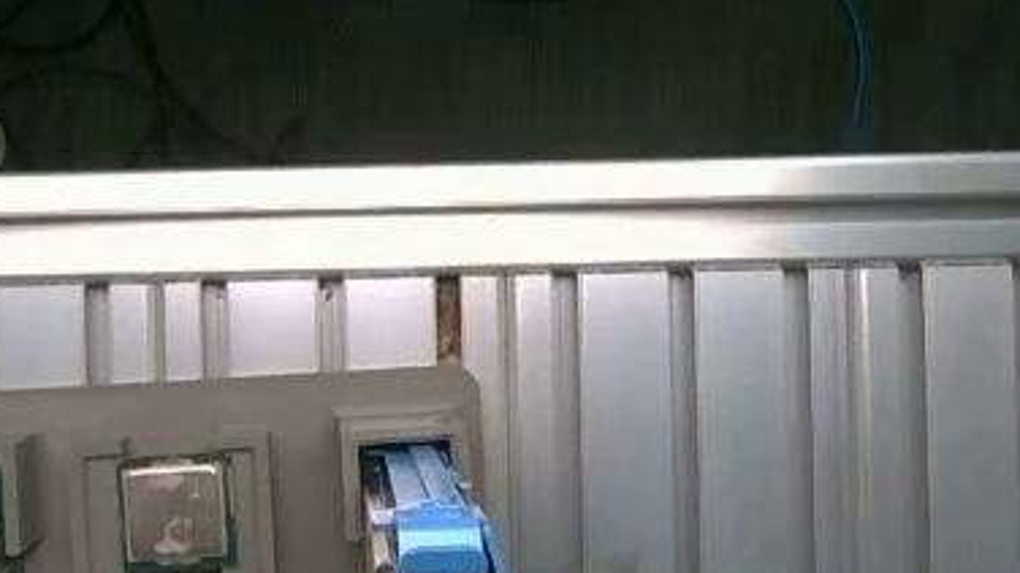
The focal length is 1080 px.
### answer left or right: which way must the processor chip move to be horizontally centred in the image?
right

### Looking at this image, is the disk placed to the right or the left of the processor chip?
right

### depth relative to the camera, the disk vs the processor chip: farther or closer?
closer

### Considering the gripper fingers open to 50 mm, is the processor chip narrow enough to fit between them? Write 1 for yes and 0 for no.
1

